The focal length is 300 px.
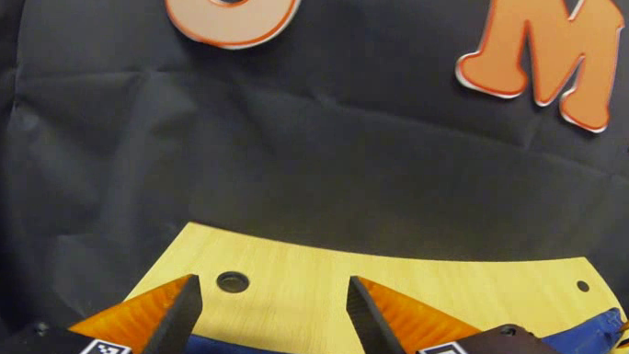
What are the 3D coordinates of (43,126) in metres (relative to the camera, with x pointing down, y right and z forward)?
(-0.101, -0.504, 0.370)

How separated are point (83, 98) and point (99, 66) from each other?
77mm

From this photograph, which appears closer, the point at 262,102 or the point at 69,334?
the point at 69,334

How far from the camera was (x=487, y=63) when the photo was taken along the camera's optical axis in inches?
13.42

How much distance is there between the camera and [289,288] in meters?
0.457

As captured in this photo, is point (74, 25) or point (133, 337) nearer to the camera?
point (133, 337)

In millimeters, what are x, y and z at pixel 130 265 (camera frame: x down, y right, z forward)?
(239, -412, 550)

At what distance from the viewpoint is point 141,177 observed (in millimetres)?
486

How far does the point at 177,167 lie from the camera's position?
48.2 cm

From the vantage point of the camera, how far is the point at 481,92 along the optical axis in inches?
14.57

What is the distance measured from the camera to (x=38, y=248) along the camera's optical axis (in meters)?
0.407

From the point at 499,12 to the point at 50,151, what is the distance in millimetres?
811

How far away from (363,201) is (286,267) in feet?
0.618

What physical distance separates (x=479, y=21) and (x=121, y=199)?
71.1cm

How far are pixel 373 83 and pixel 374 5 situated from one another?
0.121 meters

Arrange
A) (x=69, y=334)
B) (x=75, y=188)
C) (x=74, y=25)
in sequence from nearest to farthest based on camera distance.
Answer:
(x=69, y=334), (x=74, y=25), (x=75, y=188)

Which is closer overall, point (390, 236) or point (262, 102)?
point (262, 102)

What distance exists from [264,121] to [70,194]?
440 mm

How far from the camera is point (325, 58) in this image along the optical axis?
0.363 metres

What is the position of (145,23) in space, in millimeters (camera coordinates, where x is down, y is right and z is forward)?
(-262, -247, 331)

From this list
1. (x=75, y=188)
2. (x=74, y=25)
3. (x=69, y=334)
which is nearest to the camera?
(x=69, y=334)

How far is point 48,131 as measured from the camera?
379mm

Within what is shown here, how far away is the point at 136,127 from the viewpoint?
434 millimetres
